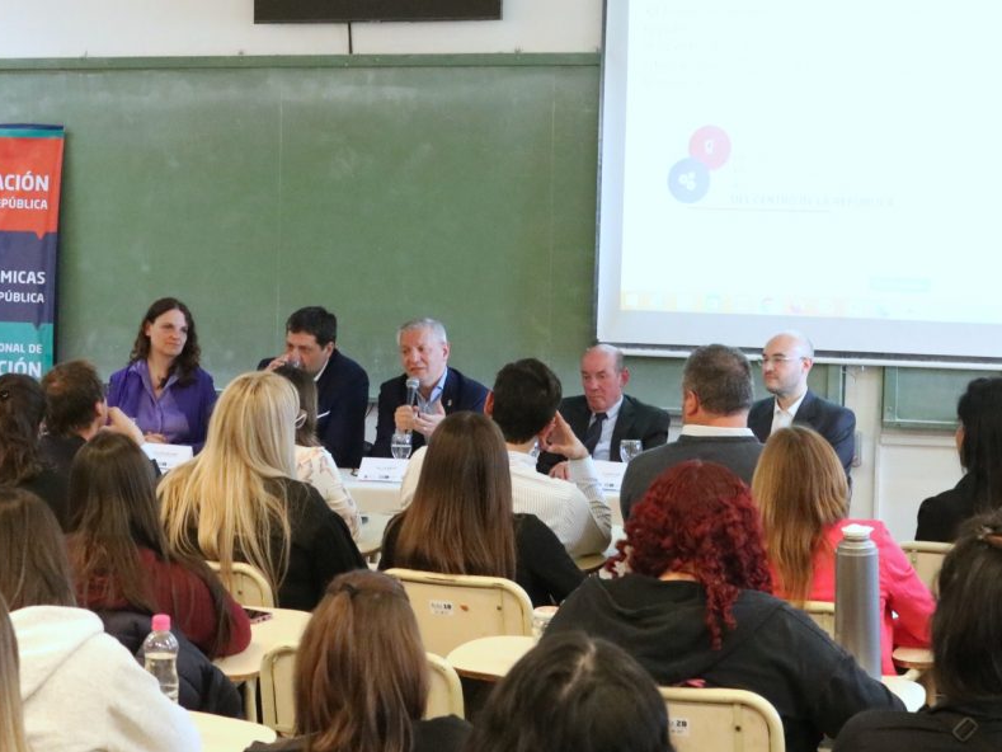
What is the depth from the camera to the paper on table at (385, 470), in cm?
586.7
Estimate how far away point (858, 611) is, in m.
3.01
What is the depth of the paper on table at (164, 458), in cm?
593.8
